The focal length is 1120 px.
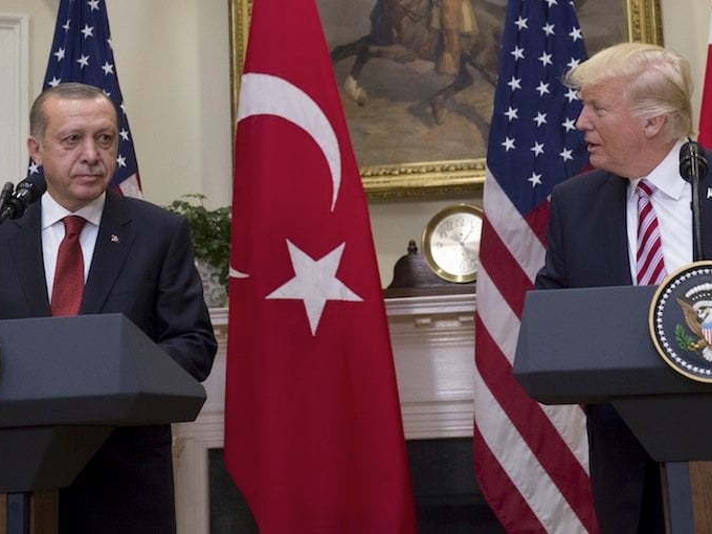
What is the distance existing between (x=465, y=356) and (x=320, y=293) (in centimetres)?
96

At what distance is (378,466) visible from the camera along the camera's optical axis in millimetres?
3745

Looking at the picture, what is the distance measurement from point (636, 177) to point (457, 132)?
91.0 inches

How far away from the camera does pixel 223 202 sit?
498 centimetres

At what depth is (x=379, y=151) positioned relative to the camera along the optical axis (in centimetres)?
480

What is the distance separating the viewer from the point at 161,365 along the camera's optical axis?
2.00 m

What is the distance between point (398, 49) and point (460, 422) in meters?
1.61

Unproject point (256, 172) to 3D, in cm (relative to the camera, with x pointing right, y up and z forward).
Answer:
(-34, 33, 385)

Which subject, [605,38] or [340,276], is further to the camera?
[605,38]

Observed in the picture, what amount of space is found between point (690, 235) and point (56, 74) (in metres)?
2.89

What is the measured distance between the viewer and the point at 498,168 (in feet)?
13.1

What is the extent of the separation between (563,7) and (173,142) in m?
1.88

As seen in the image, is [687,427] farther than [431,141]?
No

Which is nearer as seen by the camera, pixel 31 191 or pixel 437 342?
pixel 31 191

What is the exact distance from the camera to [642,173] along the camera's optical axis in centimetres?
248

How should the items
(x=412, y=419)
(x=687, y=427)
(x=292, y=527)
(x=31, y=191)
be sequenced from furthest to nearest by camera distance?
(x=412, y=419)
(x=292, y=527)
(x=31, y=191)
(x=687, y=427)

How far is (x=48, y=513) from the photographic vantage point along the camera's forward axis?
79.7 inches

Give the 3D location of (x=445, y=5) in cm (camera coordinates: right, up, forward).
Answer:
(38, 112, 480)

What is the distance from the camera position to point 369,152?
15.8 feet

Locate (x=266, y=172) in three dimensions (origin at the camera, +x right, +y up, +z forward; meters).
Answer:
(-0.31, 0.32, 3.82)

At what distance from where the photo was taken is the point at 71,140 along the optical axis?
8.68ft

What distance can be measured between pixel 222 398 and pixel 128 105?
4.64ft

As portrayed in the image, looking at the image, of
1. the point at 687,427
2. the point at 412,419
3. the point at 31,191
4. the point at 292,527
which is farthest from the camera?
the point at 412,419
